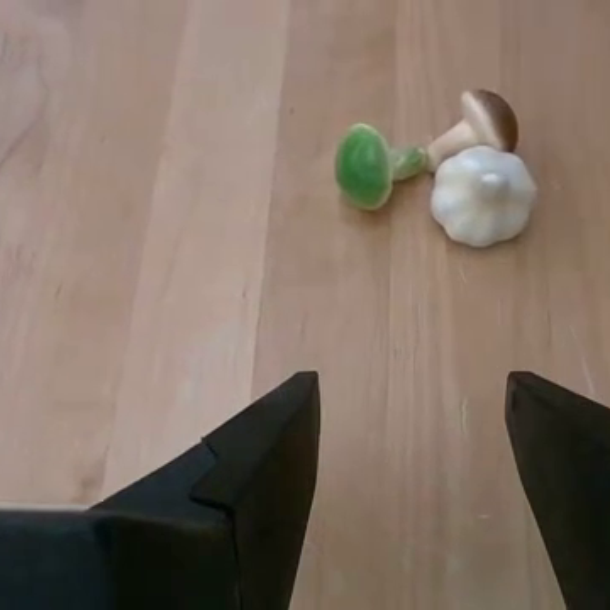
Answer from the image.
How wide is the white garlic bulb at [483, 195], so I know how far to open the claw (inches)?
1.4 in
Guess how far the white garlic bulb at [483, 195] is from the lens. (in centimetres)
18.8 cm
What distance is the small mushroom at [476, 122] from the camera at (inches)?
7.9 in
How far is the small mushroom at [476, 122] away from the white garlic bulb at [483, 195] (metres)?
0.032 m
